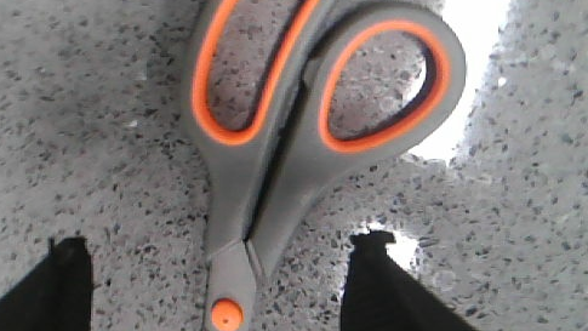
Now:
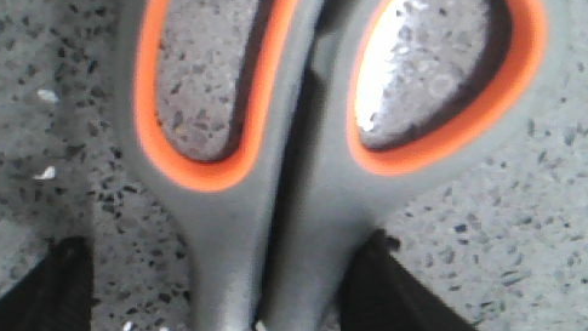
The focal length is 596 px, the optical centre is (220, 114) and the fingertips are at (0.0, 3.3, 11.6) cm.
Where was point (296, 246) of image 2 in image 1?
[279, 190]
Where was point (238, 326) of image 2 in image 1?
[234, 239]
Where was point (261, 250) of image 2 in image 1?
[256, 190]
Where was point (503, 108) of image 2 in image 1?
[420, 119]
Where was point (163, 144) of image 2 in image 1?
[205, 113]
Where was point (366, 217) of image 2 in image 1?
[326, 178]
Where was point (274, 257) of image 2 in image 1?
[264, 196]
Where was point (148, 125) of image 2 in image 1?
[199, 99]
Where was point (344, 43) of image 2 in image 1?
[324, 64]
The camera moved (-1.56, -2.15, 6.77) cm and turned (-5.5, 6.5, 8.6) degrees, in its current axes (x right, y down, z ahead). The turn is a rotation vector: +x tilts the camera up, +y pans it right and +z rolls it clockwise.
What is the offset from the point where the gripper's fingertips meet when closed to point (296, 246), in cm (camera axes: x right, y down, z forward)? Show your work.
Same point in image 1: (279, 190)
Lens distortion: small
Without the rotation = (279, 190) rotated by (5.5, -6.5, -8.6) degrees = (218, 128)
Parallax in y = 128 - 246 = -118 px
Pixels from centre = 128 - 114 = 14 px
Depth = (focal length * move down - pixels from centre * move ahead) / parallax = (596 * (-2.15) - 14 * 6.77) / (-118) = (-1281.4 - 94.78) / (-118) = -1376.18 / (-118) = 11.7 cm
Right of the camera = (x - centre x) * depth / focal length = (296 - 220) * 11.7 / 596 = 1.5 cm
Down from the camera = (y - centre y) * depth / focal length = (246 - 114) * 11.7 / 596 = 2.6 cm
Offset = (right, down, depth) - fingertips = (1.5, 2.6, 11.7) - (0.0, 3.3, 11.6) = (1.5, -0.7, 0.1) cm
Between the fingers? yes
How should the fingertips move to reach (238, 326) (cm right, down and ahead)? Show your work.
Same point in image 1: (234, 239)
Lens distortion: small
Without the rotation = (234, 239) rotated by (5.5, -6.5, -8.6) degrees = (181, 182)
Parallax in y = 182 - 326 = -144 px
Pixels from centre = 182 - 114 = 68 px
Depth = (focal length * move down - pixels from centre * move ahead) / parallax = (596 * (-2.15) - 68 * 6.77) / (-144) = (-1281.4 - 460.36) / (-144) = -1741.76 / (-144) = 12.1 cm
Right of the camera = (x - centre x) * depth / focal length = (238 - 220) * 12.1 / 596 = 0.4 cm
Down from the camera = (y - centre y) * depth / focal length = (326 - 114) * 12.1 / 596 = 4.3 cm
Offset = (right, down, depth) - fingertips = (0.4, 4.3, 12.1) - (0.0, 3.3, 11.6) = (0.4, 1.0, 0.5) cm
Between the fingers? maybe
